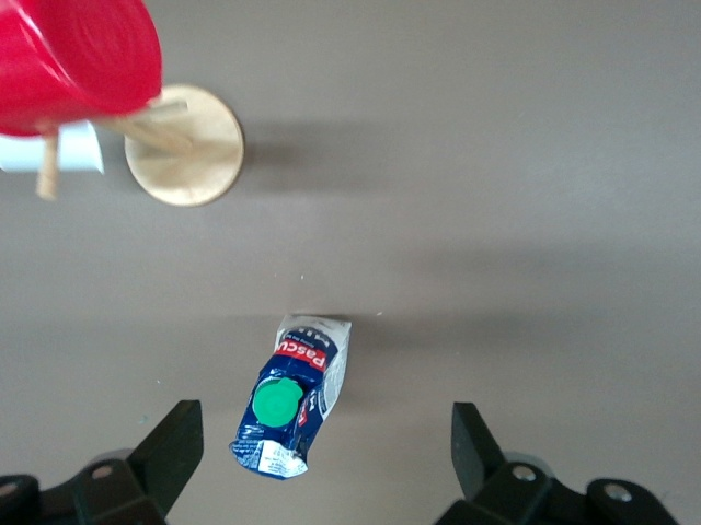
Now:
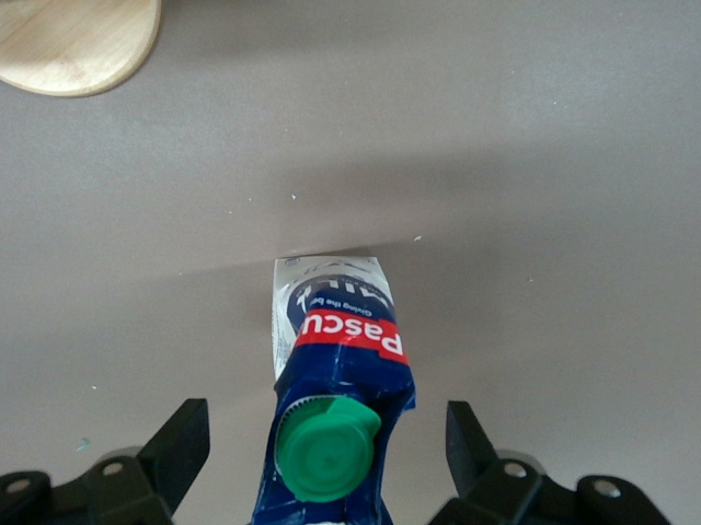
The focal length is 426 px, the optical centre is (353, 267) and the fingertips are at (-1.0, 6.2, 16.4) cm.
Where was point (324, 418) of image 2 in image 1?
[276, 386]
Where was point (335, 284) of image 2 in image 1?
[302, 330]
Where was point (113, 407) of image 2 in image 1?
[166, 397]
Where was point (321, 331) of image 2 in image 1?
[285, 350]
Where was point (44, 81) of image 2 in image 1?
[172, 197]
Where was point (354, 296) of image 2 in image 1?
[308, 337]
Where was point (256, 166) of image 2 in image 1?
[282, 256]
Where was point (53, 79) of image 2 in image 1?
[177, 197]
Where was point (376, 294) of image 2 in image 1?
[324, 339]
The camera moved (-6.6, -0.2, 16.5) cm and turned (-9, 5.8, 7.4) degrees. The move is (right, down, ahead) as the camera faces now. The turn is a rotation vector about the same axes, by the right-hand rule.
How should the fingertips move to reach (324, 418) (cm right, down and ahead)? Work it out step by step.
Match in image 1: (276, 386)
Lens distortion: small
With the camera's turn undone = (276, 386) rotated by (9, -5.8, -7.4) degrees = (246, 330)
Parallax in y = 330 - 418 = -88 px
Pixels from centre = 330 - 267 = 63 px
Depth = (focal length × move down - pixels from centre × move ahead) / parallax = (426 × (-0.2) - 63 × 16.5) / (-88) = (-85.2 - 1039.5) / (-88) = -1124.7 / (-88) = 12.8 cm
Right of the camera = (x - centre x) × depth / focal length = (324 - 353) × 12.8 / 426 = -0.9 cm
Down from the camera = (y - centre y) × depth / focal length = (418 - 267) × 12.8 / 426 = 4.5 cm
From the fingertips = (right, down, depth) - fingertips = (-0.9, 4.5, 12.8) - (-1.0, 6.2, 16.4) = (0.1, -1.7, -3.6) cm
If I closed now, would that point be between the fingertips? no
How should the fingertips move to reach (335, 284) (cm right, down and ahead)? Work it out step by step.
Match in image 1: (302, 330)
Lens distortion: small
With the camera's turn undone = (302, 330) rotated by (9, -5.8, -7.4) degrees = (263, 272)
Parallax in x = 263 - 335 = -72 px
Pixels from centre = 263 - 353 = -90 px
Depth = (focal length × move right - pixels from centre × move ahead) / parallax = (426 × (-6.6) - (-90) × 16.5) / (-72) = (-2811.6 - (-1485)) / (-72) = -1326.6 / (-72) = 18.4 cm
Right of the camera = (x - centre x) × depth / focal length = (335 - 353) × 18.4 / 426 = -0.8 cm
Down from the camera = (y - centre y) × depth / focal length = (284 - 267) × 18.4 / 426 = 0.7 cm
From the fingertips = (right, down, depth) - fingertips = (-0.8, 0.7, 18.4) - (-1.0, 6.2, 16.4) = (0.2, -5.5, 2.0) cm
If I closed now, would that point be between the fingertips? no
